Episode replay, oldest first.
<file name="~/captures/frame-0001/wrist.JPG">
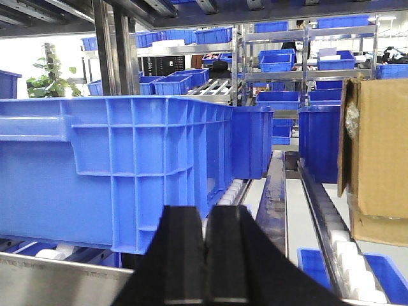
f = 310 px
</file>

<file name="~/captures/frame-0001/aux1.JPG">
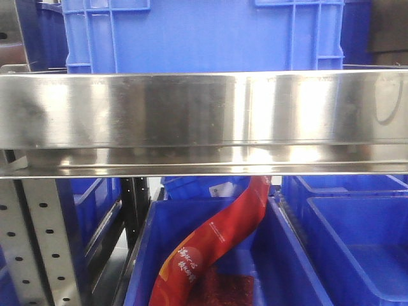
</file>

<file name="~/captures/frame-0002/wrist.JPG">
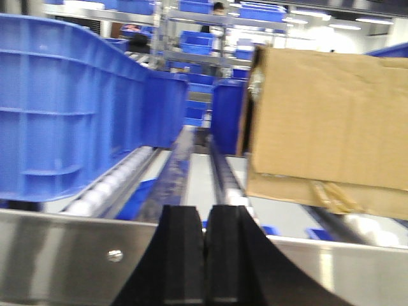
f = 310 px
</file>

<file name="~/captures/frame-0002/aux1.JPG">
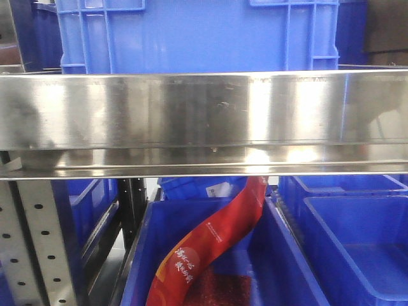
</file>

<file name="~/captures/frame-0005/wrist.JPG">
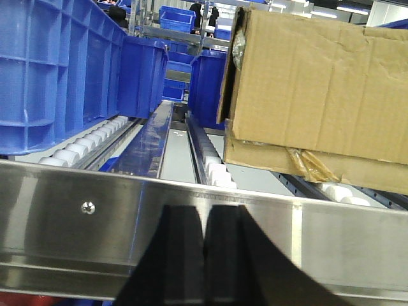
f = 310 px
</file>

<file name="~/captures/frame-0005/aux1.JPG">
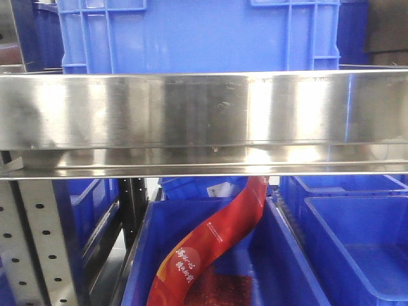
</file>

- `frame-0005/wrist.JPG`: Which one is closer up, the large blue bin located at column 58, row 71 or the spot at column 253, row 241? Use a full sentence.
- Checking the large blue bin located at column 58, row 71 against the spot at column 253, row 241, the one with less depth is the spot at column 253, row 241.
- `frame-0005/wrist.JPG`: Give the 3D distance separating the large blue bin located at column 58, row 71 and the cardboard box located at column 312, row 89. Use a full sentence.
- The distance separating the large blue bin located at column 58, row 71 and the cardboard box located at column 312, row 89 is roughly 11.6in.
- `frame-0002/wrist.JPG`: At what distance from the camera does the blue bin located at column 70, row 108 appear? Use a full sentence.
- Relative to the camera, the blue bin located at column 70, row 108 sits at a depth of 12.5in.
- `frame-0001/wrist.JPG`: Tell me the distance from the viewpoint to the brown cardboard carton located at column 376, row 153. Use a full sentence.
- The brown cardboard carton located at column 376, row 153 is at a depth of 14.8in.
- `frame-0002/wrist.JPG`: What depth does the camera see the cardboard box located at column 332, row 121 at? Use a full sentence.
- The depth of the cardboard box located at column 332, row 121 is 15.8in.
